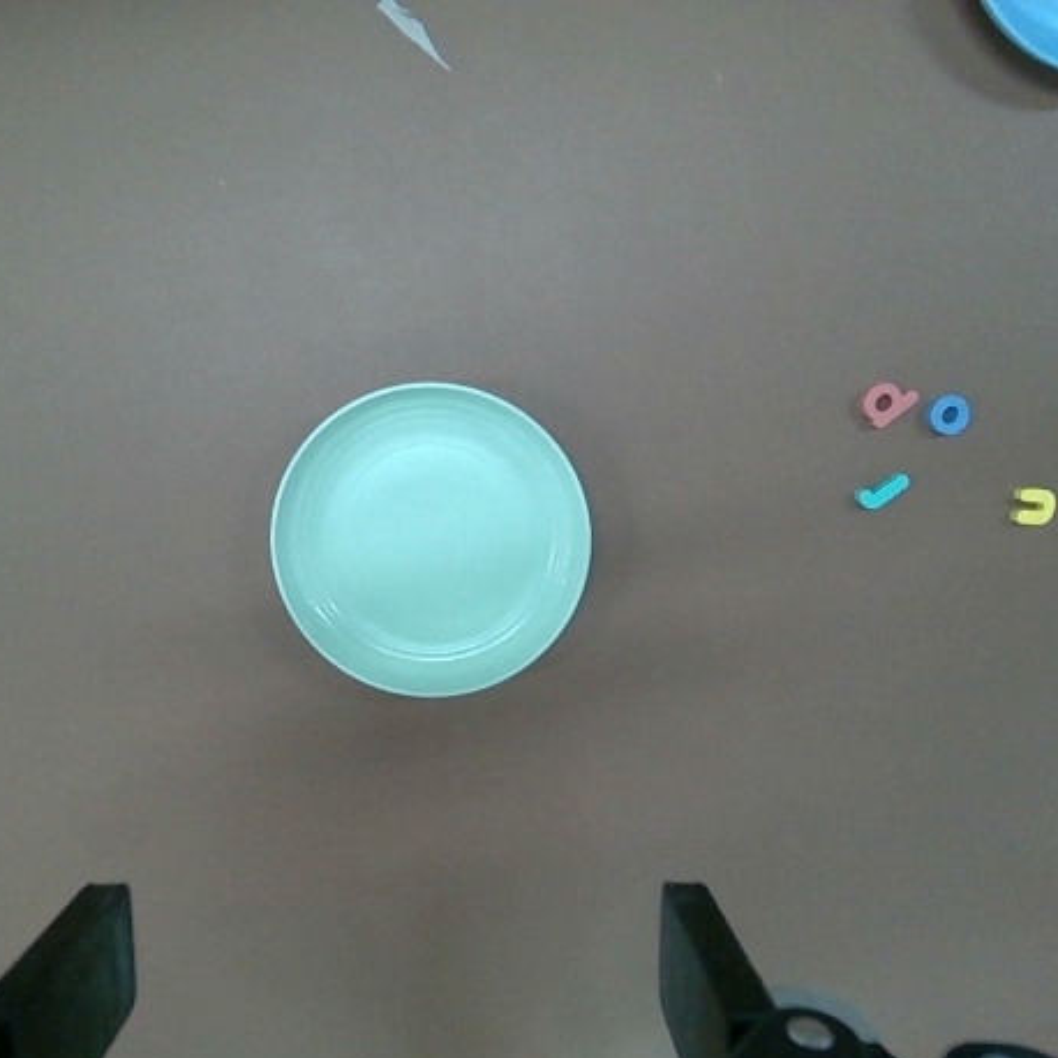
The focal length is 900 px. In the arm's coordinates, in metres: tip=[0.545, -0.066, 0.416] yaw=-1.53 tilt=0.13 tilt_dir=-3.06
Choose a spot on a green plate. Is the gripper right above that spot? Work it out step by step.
Green plate: pixel (430, 537)
Where the gripper would land: (435, 518)
Offset right in the picture ≈ -0.002 m
Offset up in the picture ≈ -0.012 m
Picture right, in the arm's axes = (cos(yaw), sin(yaw)) = (cos(-1.53), sin(-1.53)) = (0.041, -0.999)
Picture up, in the arm's axes = (-sin(yaw), cos(yaw)) = (0.999, 0.041)
Move = offset right · picture right + offset up · picture up = -0.002 · (0.041, -0.999) + (-0.012) · (0.999, 0.041) = (-0.012, 0.002) m
Target = tip + move = (0.545, -0.066) + (-0.012, 0.002) = (0.533, -0.064) m
Distance to move = √((-0.012)² + 0.002²) = 0.012 m
Lined up (within 0.02 m)? 0.012 < 0.02, so yes
